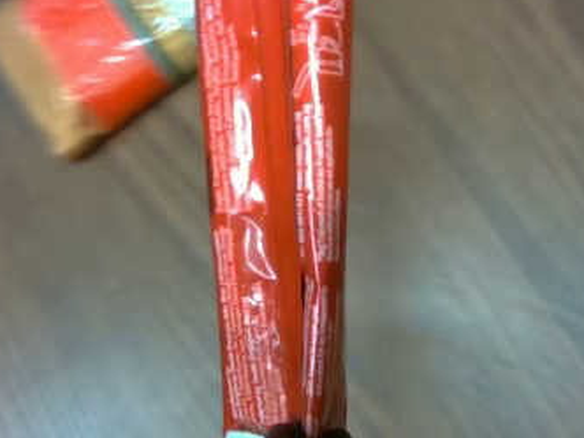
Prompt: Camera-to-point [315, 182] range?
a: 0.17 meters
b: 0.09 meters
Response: b

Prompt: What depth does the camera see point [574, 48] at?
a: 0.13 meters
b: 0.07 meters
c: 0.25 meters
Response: c

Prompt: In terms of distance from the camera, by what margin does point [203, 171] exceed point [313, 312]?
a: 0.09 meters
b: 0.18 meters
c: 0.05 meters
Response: b

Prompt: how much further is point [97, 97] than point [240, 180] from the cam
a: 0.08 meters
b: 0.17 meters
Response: b

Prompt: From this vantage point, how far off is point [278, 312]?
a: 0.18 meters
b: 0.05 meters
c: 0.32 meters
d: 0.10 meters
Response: d

